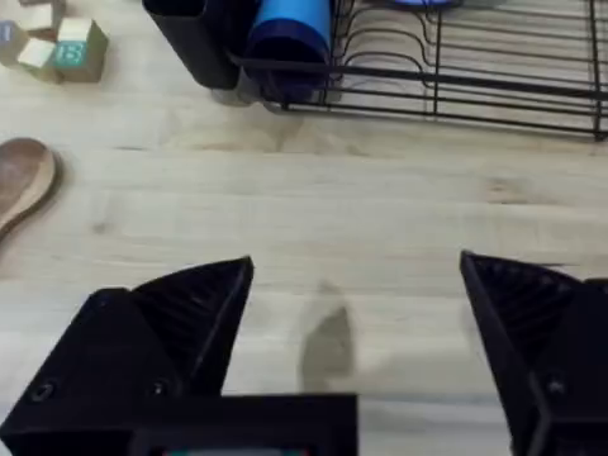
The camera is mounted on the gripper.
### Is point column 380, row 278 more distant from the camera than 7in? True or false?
true

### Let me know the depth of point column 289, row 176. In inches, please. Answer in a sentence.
The distance between the camera and point column 289, row 176 comes out to 18in.

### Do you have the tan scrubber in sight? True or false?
false

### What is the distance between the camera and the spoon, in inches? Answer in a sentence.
Relative to the camera, the spoon sits at a depth of 18in.

